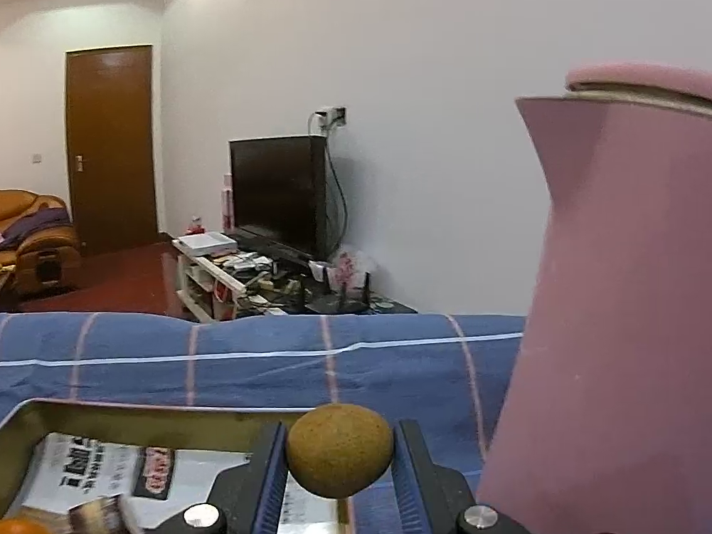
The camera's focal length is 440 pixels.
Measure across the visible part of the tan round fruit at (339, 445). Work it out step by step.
Physical size ≈ 2.5 cm
Edges: (337, 499), (342, 404)
Size in the image = sqrt((342 - 337)^2 + (499 - 404)^2) = 95 px
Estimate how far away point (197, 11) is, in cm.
258.1
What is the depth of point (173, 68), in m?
3.240
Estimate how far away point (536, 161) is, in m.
0.923
